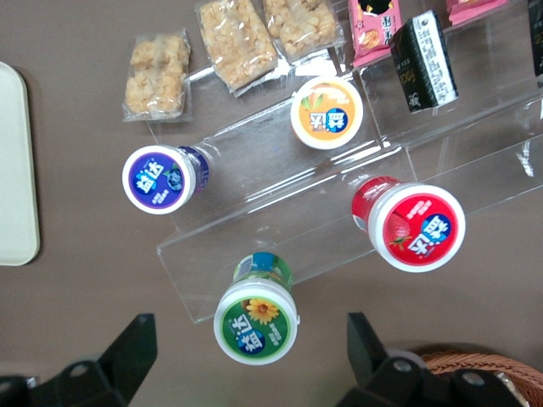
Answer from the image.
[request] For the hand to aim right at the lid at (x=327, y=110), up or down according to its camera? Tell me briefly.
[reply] Shift up.
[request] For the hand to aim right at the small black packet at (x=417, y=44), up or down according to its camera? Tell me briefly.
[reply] Shift up.
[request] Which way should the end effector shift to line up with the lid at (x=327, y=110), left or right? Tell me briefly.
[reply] Easy: right.
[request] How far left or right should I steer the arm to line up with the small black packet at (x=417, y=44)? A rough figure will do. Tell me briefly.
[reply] 13 centimetres to the right.
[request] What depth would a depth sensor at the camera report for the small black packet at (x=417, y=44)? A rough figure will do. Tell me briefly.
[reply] Close to 26 centimetres.
